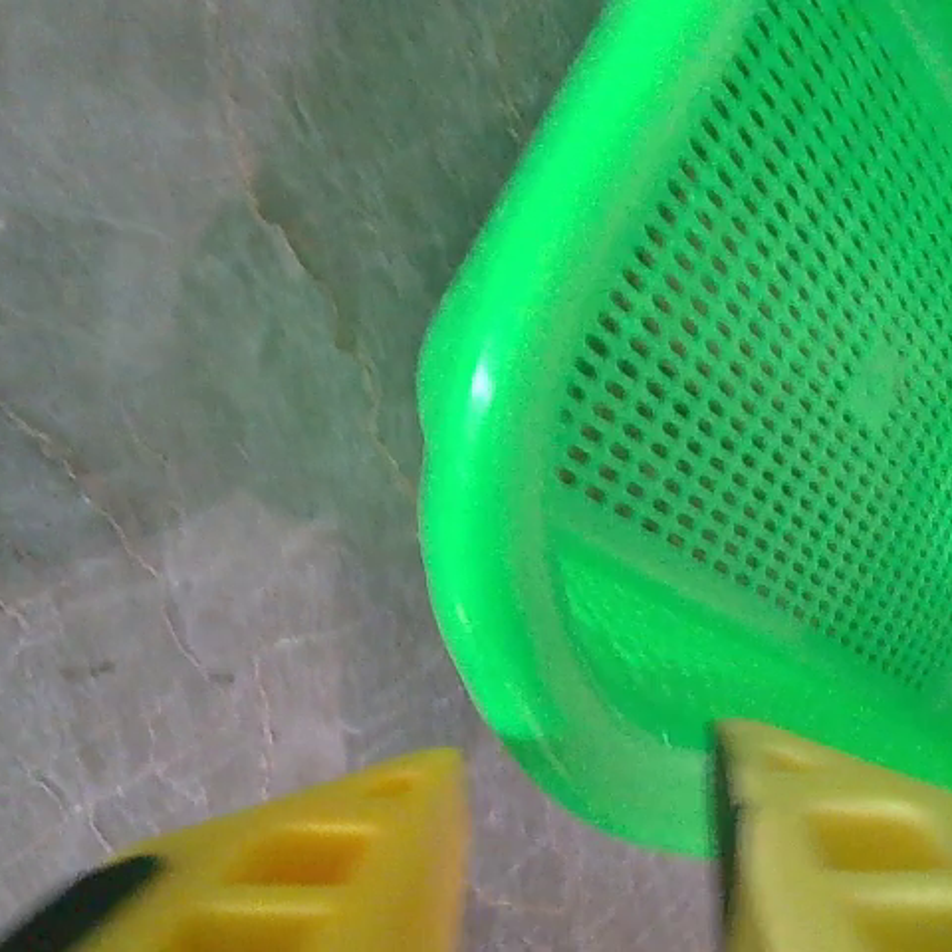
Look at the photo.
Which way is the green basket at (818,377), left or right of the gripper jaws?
Right
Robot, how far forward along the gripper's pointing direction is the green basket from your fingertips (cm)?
Around 17.4 centimetres
